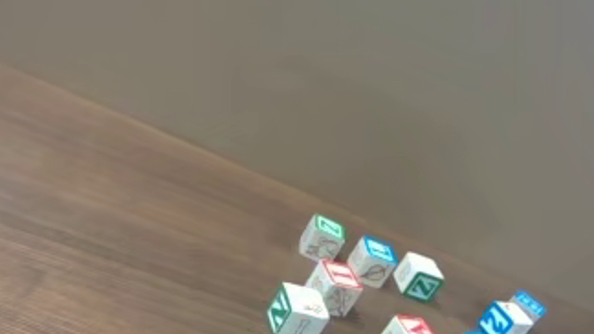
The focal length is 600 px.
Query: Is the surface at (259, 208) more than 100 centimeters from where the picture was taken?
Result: No.
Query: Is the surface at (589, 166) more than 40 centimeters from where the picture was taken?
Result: Yes.
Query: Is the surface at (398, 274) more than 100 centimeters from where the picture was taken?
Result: No.
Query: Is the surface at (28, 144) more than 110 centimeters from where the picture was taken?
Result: No.
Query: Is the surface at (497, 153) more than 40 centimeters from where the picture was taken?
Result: Yes.
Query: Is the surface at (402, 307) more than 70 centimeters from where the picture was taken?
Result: No.
